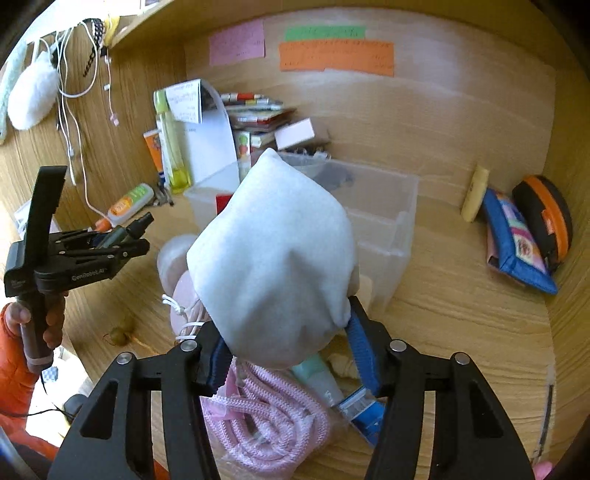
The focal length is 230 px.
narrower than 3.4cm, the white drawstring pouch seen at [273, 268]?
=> No.
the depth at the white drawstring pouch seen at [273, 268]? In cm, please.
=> About 8.7cm.
